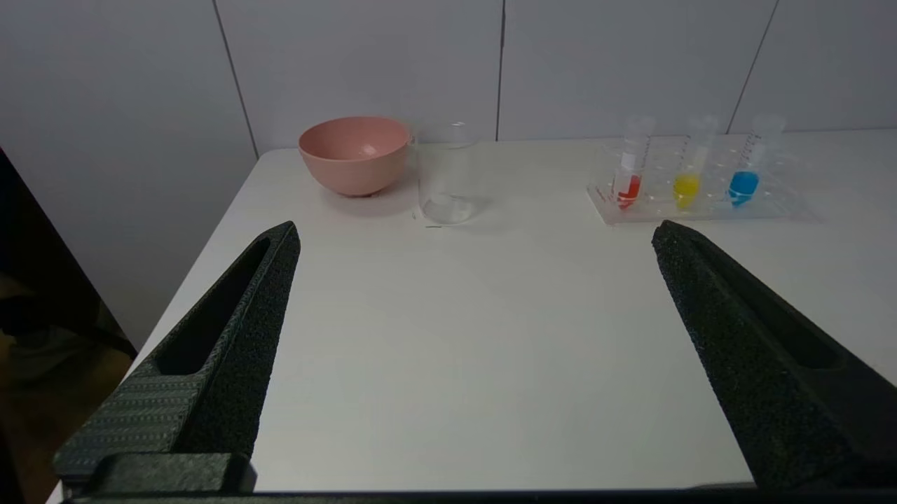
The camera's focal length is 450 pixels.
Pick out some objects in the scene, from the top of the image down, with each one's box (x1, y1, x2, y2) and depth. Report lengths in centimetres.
1. clear plastic test tube: [728, 114, 786, 208]; 50.5 cm
2. clear plastic test tube: [673, 115, 718, 209]; 54.1 cm
3. pink bowl: [299, 116, 409, 196]; 65.9 cm
4. clear glass beaker: [414, 122, 480, 225]; 66.0 cm
5. clear test tube rack: [587, 134, 805, 225]; 58.2 cm

